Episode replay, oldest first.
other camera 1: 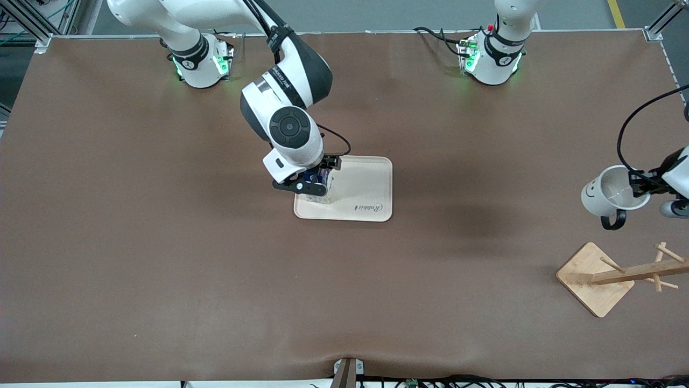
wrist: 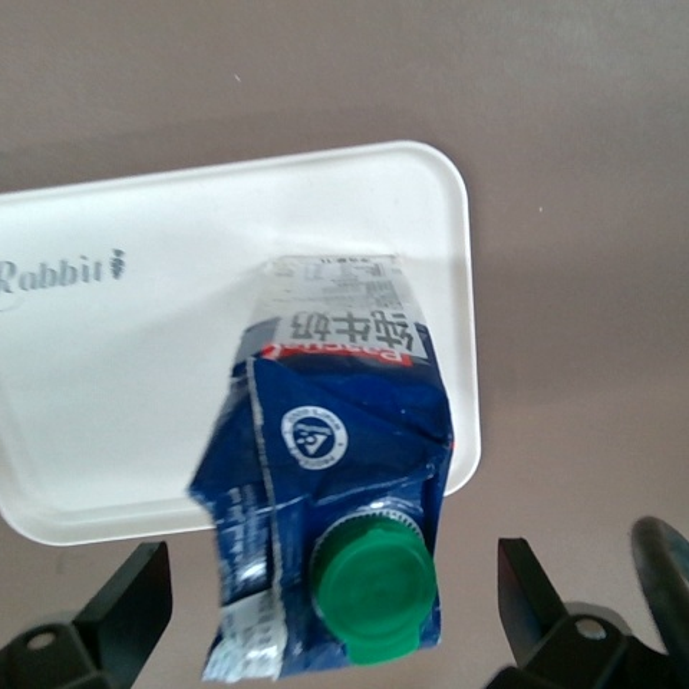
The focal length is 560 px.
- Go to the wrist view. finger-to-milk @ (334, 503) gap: 0.04 m.
